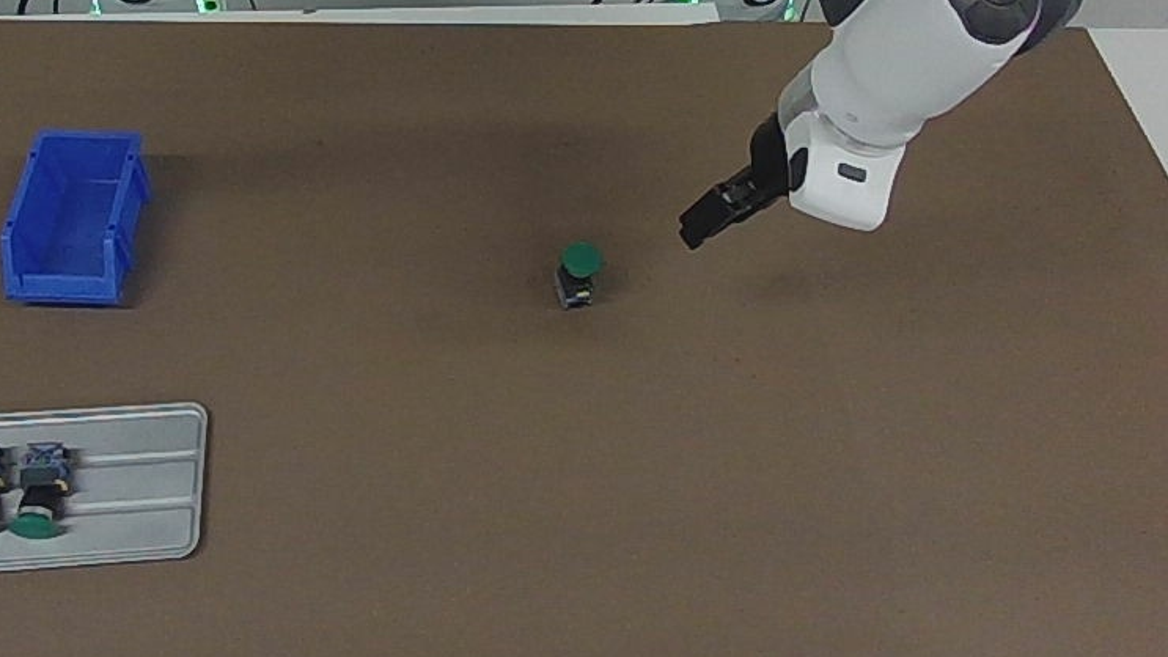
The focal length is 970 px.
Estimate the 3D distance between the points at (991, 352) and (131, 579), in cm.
85.8
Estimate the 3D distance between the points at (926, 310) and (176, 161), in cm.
83.1
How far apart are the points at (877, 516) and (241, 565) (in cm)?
57.4
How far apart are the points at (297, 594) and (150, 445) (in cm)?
19.9
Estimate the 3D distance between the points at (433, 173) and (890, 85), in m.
0.565
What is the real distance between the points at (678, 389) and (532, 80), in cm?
42.7
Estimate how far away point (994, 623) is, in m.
0.827
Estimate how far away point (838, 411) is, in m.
0.941
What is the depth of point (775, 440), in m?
0.923
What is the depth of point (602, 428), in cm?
92.7
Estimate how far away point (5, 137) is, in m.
1.123
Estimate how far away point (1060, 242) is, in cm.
106.6
